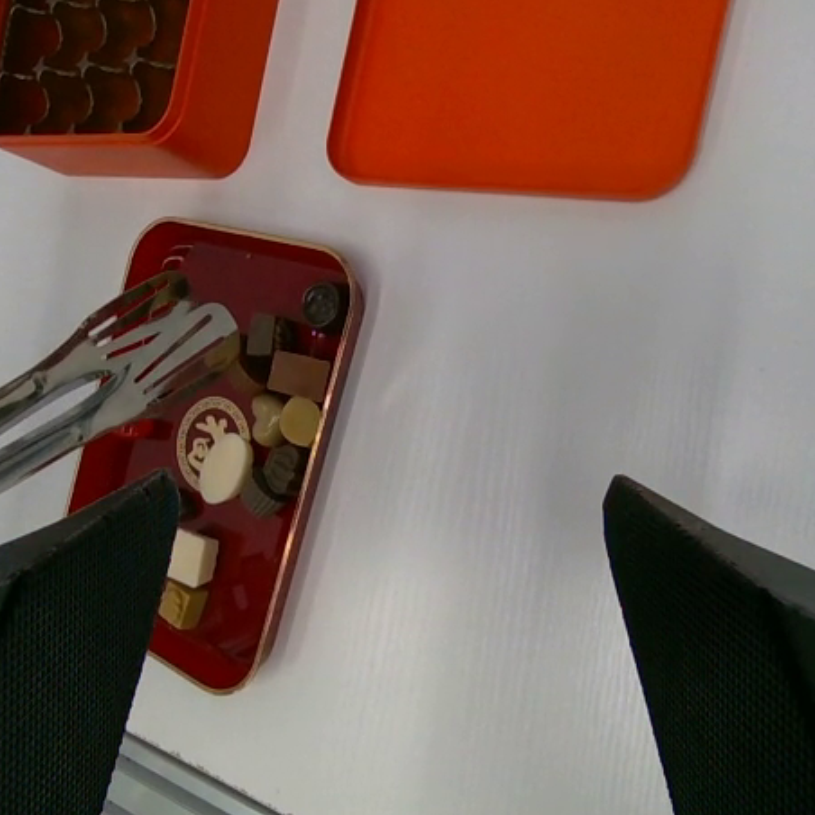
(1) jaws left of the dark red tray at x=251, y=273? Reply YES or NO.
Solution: NO
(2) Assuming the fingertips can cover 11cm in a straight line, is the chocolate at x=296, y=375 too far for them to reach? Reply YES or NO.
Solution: YES
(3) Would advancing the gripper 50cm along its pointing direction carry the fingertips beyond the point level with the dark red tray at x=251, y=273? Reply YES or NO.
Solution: YES
